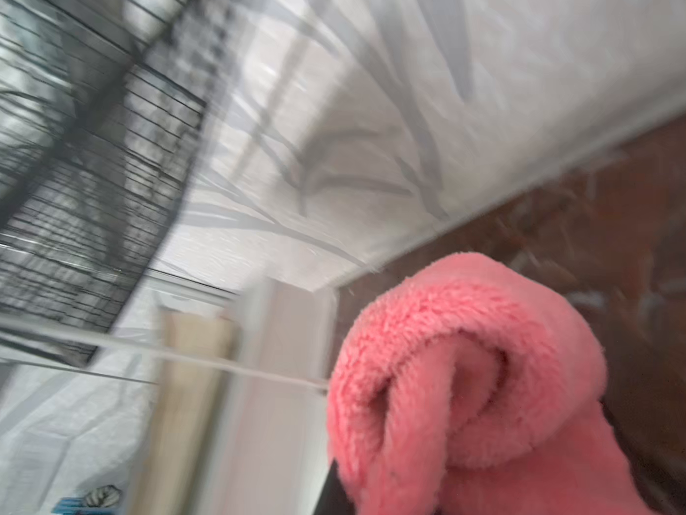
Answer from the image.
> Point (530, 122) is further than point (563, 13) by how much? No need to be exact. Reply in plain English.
Looks like 7 cm.
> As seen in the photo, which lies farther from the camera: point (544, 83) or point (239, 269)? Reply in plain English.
Looks like point (239, 269).
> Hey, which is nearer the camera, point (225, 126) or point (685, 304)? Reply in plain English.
The nearer one is point (685, 304).
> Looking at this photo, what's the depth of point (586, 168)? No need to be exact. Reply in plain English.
Roughly 25 cm from the viewpoint.
